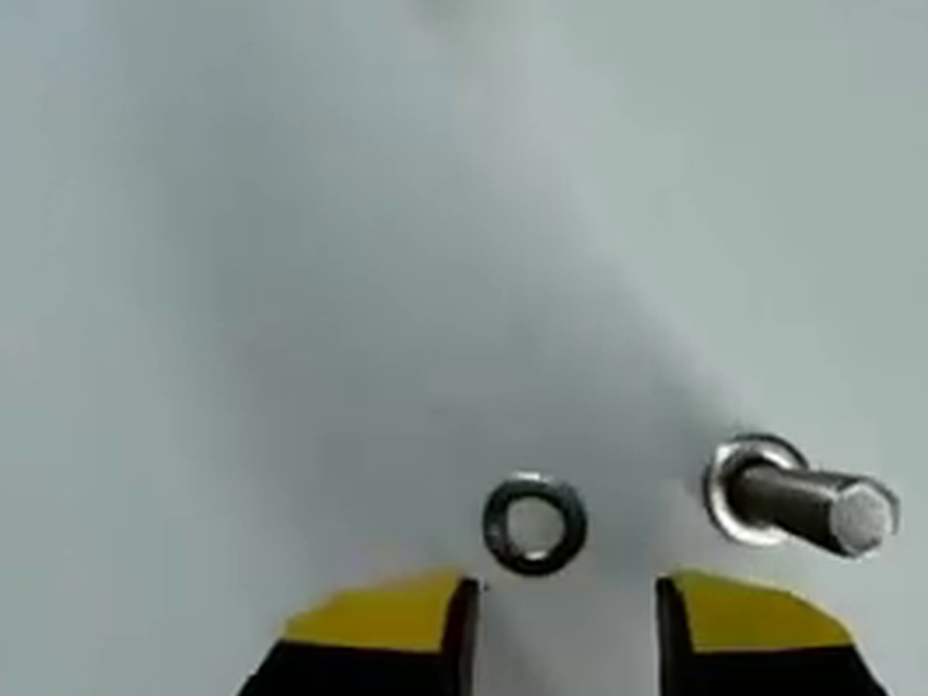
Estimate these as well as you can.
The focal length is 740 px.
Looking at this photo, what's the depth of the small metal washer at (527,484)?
132 millimetres
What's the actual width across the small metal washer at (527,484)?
19 millimetres
